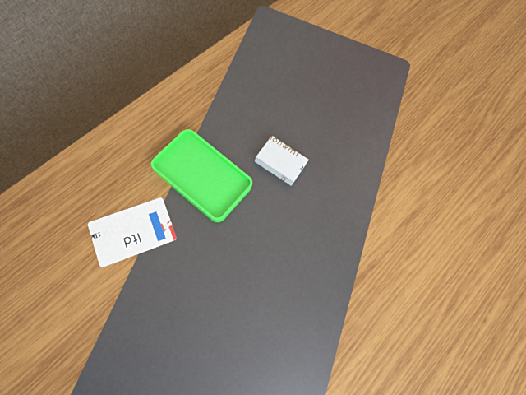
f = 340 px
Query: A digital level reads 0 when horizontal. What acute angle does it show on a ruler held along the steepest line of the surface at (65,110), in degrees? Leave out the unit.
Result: 90
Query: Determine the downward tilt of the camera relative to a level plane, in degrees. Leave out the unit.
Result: 71
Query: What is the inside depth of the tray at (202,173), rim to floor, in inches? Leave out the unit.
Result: 0.3
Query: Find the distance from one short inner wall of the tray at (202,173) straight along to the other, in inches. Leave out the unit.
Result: 4.1
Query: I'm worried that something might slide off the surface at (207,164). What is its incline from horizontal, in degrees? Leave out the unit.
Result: 0
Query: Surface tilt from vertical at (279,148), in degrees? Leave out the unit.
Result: 90
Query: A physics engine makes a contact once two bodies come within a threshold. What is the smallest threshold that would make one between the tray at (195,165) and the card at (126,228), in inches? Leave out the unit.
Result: 0.7
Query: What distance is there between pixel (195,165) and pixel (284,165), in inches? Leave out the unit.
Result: 4.3
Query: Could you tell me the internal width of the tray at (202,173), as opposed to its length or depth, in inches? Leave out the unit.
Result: 2.5
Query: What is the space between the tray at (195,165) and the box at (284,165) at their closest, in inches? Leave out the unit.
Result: 0.9
